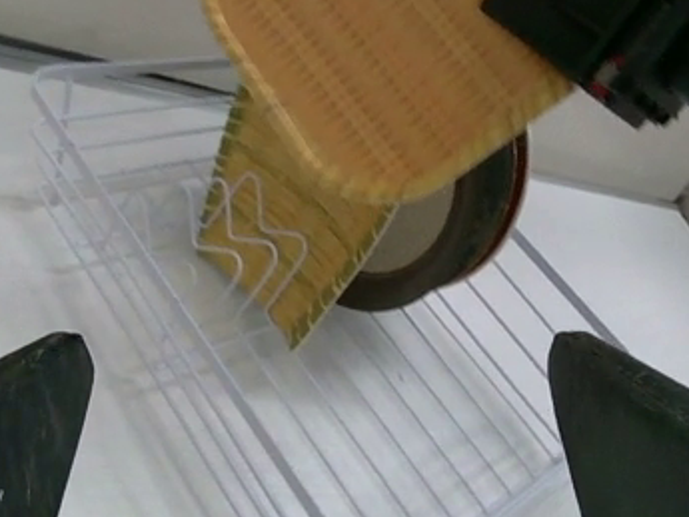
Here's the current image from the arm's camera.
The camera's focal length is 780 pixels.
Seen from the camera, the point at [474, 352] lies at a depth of 26.9 inches.
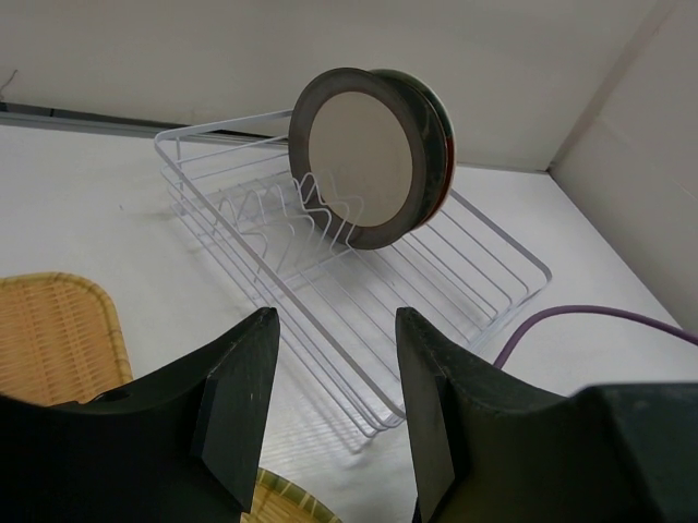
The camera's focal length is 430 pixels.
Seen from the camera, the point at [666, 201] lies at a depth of 31.4 inches.
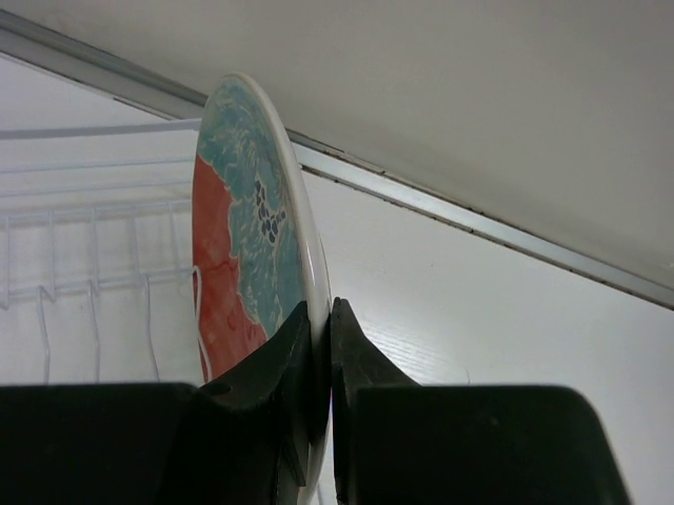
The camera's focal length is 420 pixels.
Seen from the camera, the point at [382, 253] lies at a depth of 16.8 inches.
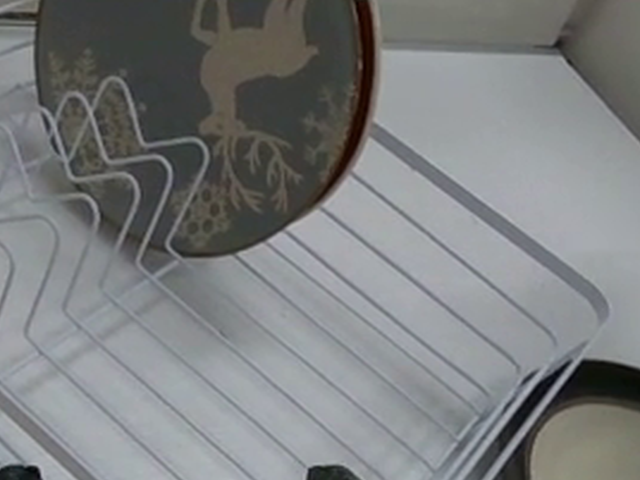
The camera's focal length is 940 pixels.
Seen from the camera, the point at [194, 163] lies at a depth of 21.5 inches.
